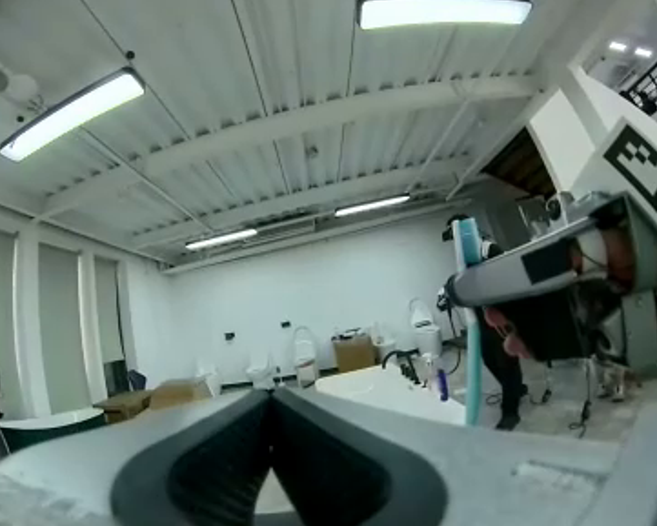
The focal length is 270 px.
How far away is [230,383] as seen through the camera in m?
4.458

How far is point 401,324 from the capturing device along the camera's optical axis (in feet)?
15.794

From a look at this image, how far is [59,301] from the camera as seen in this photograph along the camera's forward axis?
2.345 meters

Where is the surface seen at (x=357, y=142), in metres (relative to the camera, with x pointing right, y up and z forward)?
(0.371, 1.360, 3.033)

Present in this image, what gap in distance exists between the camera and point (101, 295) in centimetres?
316.9

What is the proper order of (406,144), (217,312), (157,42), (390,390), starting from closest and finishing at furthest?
(157,42)
(390,390)
(406,144)
(217,312)

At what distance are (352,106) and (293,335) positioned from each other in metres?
3.616

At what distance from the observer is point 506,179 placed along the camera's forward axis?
439.2 cm

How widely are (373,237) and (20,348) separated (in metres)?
5.141

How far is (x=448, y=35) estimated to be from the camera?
5.753 ft

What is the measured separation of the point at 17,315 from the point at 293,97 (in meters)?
3.555

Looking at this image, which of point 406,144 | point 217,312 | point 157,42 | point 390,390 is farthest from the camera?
point 217,312

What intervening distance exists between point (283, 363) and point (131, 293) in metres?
2.820

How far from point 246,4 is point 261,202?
283.0 centimetres

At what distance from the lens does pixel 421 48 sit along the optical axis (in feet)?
6.097

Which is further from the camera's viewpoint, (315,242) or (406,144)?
(315,242)

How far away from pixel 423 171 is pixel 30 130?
4.391 meters

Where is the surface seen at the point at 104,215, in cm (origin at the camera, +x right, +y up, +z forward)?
(-294.7, 61.9, 284.1)

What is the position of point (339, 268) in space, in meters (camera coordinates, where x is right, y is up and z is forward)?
(0.188, -0.094, 4.730)

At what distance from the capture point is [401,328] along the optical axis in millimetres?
4812

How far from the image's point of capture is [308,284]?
15.308ft

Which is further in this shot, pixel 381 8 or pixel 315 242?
pixel 315 242

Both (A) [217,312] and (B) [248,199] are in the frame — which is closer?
(B) [248,199]
